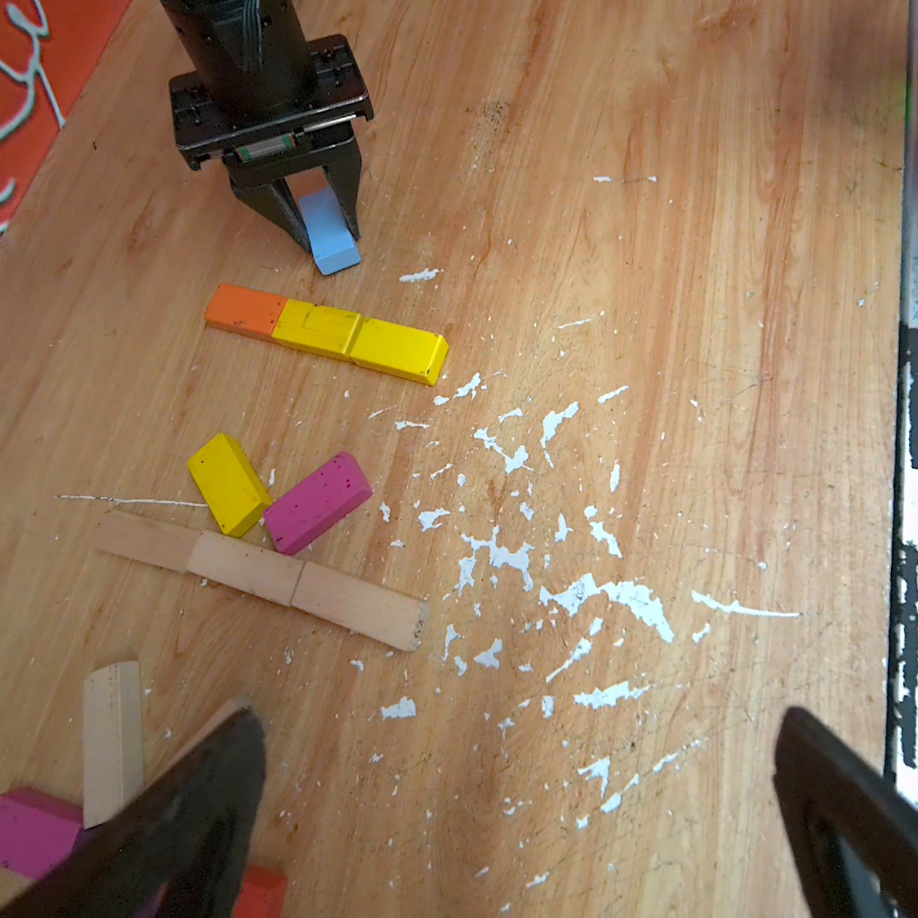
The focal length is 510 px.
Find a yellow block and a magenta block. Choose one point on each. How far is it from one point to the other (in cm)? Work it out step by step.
Yellow block: pixel (236, 495), depth: about 31.9 cm
Magenta block: pixel (333, 489), depth: about 30.6 cm
Gap in the image plane: about 6.5 cm
Depth gap = 31.9 - 30.6 = 1.3 cm
Straight-line distance = sqrt(gap in the image plane^2 + depth gap^2) = sqrt(6.5^2 + 1.3^2) = 6.6 cm
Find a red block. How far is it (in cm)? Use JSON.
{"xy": [257, 887], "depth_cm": 25.2}
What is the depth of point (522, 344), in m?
0.327
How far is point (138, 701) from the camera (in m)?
0.304
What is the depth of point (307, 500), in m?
0.308
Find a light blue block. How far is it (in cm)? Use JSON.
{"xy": [333, 246], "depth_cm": 35.8}
